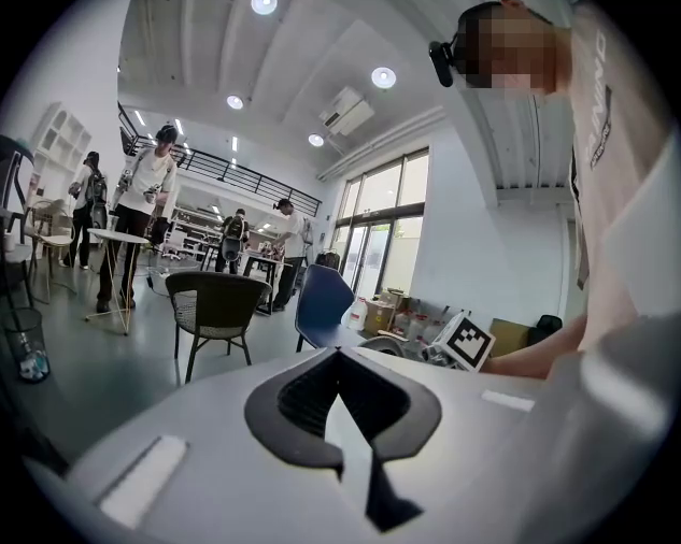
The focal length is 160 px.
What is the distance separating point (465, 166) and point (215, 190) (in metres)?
6.59

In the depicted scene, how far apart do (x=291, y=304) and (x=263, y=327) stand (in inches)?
51.66

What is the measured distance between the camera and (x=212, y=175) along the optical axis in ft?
13.63

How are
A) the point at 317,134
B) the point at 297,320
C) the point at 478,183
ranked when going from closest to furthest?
the point at 297,320
the point at 478,183
the point at 317,134

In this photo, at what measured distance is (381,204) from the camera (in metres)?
4.31

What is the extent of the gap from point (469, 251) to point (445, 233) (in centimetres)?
52.6

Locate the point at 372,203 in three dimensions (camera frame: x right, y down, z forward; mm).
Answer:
(972, -2057, 4621)

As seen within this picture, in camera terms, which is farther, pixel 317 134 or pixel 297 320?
pixel 317 134

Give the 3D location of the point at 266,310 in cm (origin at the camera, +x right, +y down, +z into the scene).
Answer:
(-103.9, 53.9, 213.6)

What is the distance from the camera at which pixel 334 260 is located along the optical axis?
16.620 feet

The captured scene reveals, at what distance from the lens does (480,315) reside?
1875mm

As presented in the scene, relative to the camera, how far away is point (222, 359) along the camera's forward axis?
94.8 cm

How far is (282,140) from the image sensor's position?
4.79 meters

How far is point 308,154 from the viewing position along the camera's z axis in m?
5.44

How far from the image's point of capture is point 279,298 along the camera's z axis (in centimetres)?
245.9

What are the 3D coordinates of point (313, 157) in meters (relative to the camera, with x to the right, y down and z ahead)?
(-1.058, -4.537, 5.590)

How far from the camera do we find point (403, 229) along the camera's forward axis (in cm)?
364.7

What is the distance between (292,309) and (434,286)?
2.49m

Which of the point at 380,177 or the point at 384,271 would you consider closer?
the point at 384,271

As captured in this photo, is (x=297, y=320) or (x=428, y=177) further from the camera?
(x=428, y=177)

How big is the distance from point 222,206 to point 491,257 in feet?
25.05

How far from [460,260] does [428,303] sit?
2.859 ft

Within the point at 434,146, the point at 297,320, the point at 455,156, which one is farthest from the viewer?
the point at 434,146
